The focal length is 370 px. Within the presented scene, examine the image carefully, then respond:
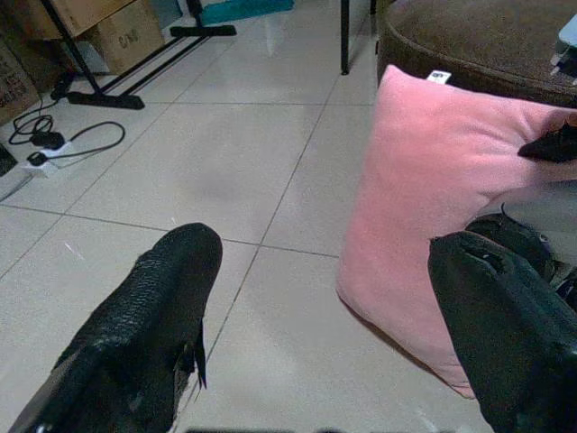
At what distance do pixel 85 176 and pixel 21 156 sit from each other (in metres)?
0.319

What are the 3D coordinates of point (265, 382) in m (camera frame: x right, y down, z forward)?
(-0.042, 0.258, 0.568)

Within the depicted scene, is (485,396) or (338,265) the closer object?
(485,396)

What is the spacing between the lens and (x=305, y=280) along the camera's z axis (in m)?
0.689

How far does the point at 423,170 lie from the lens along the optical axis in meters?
0.427

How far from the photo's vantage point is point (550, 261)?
1.018 feet

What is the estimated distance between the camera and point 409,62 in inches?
20.12

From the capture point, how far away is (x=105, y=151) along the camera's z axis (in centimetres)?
109.8

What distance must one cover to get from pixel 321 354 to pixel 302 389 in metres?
0.061

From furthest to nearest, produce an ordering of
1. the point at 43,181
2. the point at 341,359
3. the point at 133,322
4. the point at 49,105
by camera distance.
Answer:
the point at 49,105 → the point at 43,181 → the point at 341,359 → the point at 133,322

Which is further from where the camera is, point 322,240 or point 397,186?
point 322,240

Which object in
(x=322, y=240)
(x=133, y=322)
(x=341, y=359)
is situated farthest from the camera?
(x=322, y=240)

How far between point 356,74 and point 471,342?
3.995ft

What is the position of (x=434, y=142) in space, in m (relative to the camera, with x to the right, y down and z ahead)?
(0.160, -0.082, 0.418)

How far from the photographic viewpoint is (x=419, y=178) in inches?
17.00

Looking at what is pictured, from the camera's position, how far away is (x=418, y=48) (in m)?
0.489

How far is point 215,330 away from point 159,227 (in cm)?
31.1

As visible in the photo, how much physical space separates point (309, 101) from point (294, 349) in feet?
2.498

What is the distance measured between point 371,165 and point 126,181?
728mm

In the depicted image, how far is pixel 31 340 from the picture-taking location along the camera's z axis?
681mm

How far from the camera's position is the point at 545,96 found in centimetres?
38.8

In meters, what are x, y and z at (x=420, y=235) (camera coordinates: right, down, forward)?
(0.155, 0.025, 0.447)

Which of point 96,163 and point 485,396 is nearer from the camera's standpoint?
point 485,396
